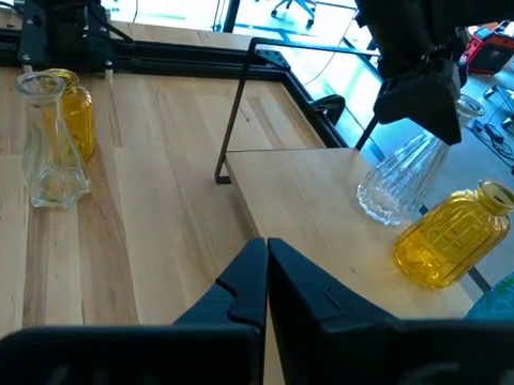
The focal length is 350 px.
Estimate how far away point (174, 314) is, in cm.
31.0
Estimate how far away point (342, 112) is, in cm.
60.8
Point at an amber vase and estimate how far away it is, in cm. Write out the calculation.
Location: (447, 242)
Edge pixels: (409, 275), (506, 187)
Apparent span = √((506 - 409)² + (275 - 187)²) = 131 px
Physical span ≈ 11.5 cm
Distance = focal length × physical span / apparent span = 350 × 11.5 / 131 = 30.7 cm
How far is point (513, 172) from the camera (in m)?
2.408
